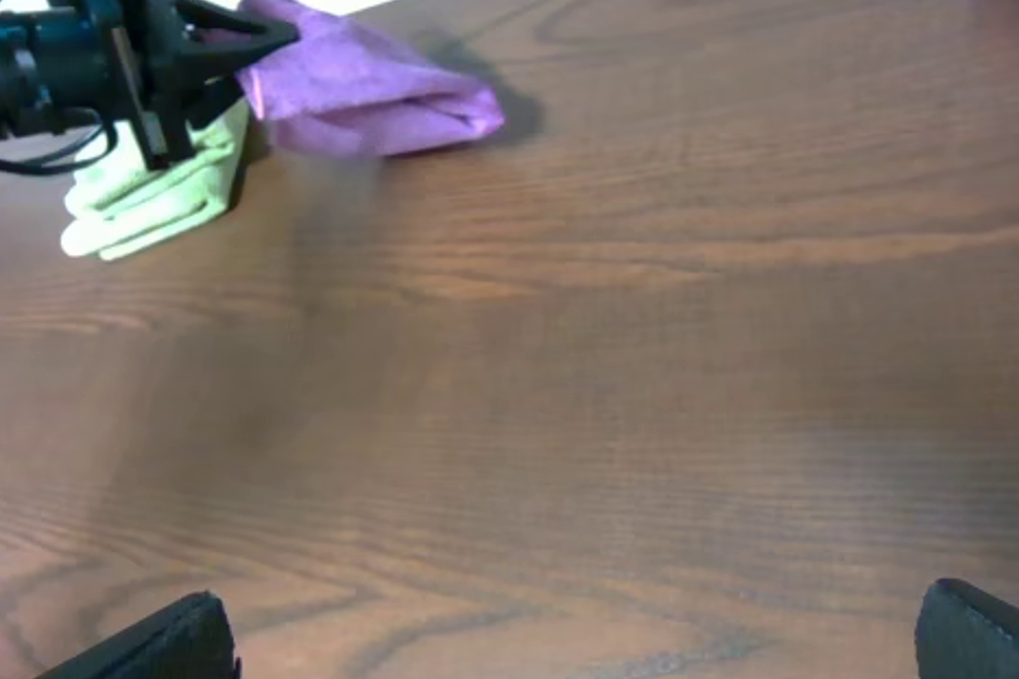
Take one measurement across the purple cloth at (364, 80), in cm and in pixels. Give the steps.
Actual size ≈ 8.4 cm
Edge pixels: (335, 154), (382, 36)
Size in the image = √((382 − 335)² + (154 − 36)²) = 127 px
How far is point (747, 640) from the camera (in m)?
0.288
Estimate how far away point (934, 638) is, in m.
0.088
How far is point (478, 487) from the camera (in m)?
0.371
